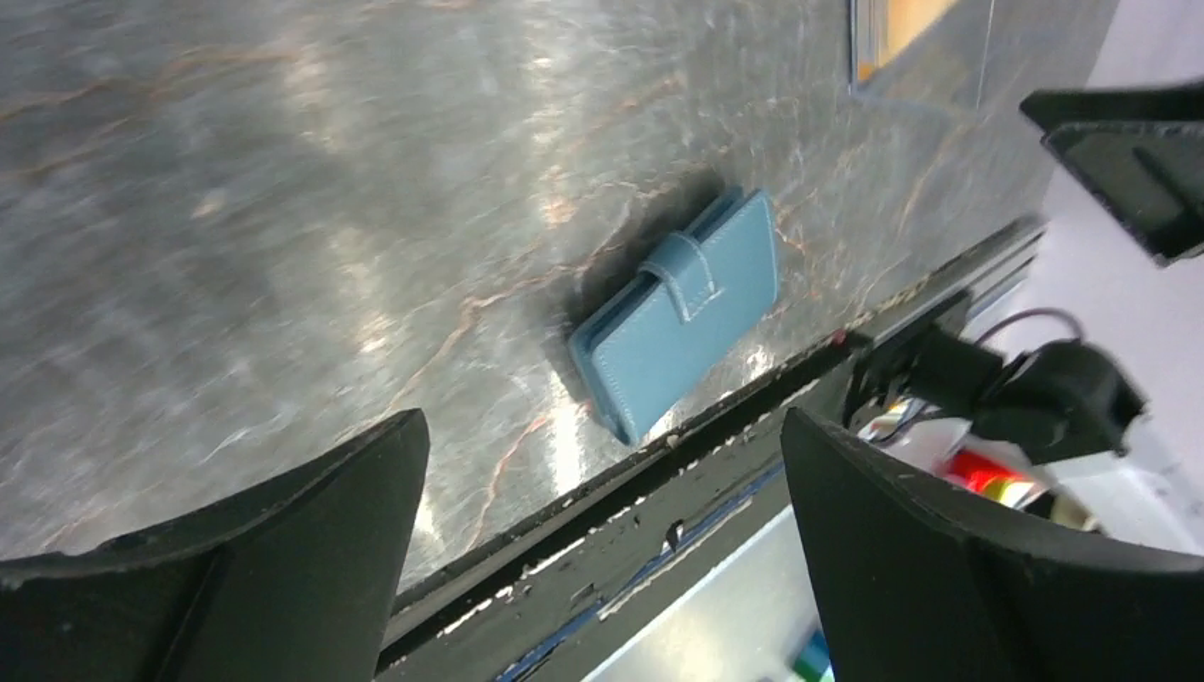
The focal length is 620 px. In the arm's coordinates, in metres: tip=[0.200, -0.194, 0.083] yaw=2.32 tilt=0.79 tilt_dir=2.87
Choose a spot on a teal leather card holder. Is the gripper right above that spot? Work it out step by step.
Teal leather card holder: at (653, 340)
Spot straight below the gripper: (448, 312)
Offset right in the picture ≈ 0.073 m
Offset up in the picture ≈ -0.027 m
Picture right, in the arm's axes = (cos(yaw), sin(yaw)) = (cos(2.32), sin(2.32)) = (-0.681, 0.732)
Picture up, in the arm's axes = (-sin(yaw), cos(yaw)) = (-0.732, -0.681)
Move = offset right * picture right + offset up * picture up = 0.073 * (-0.681, 0.732) + (-0.027) * (-0.732, -0.681) = (-0.030, 0.072) m
Goal = tip + move = (0.200, -0.194) + (-0.030, 0.072) = (0.170, -0.122) m
Distance to move = sqrt((-0.030)^2 + 0.072^2) = 0.078 m
Lined up (within 0.02 m)? 0.078 >= 0.02, so no
